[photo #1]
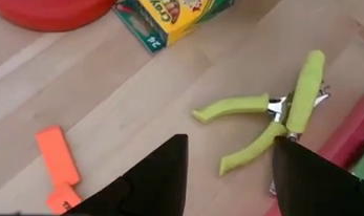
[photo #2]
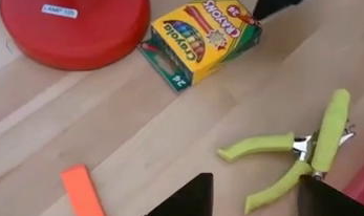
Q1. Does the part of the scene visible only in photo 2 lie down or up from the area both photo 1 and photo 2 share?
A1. up

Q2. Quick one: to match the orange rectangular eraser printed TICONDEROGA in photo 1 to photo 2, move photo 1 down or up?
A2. down

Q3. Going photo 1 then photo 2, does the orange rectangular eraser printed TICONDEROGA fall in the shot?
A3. yes

